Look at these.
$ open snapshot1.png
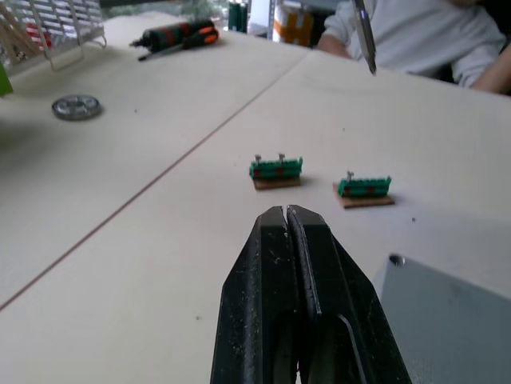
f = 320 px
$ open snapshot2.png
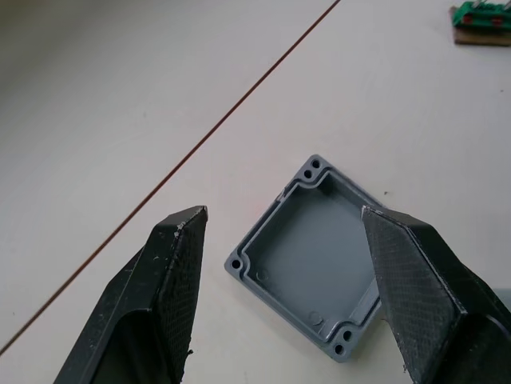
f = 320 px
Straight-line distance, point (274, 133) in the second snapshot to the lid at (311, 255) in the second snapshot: 0.07m.
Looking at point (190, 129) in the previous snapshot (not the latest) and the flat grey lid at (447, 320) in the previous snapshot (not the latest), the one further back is point (190, 129) in the previous snapshot (not the latest).
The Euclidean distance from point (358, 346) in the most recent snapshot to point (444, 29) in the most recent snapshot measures 0.21m.
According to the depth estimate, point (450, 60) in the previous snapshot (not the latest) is 0.78m from the camera.
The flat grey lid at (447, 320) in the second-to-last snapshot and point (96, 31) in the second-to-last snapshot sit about 0.48m from each other.
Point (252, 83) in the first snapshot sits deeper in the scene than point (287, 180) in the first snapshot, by 0.17m.
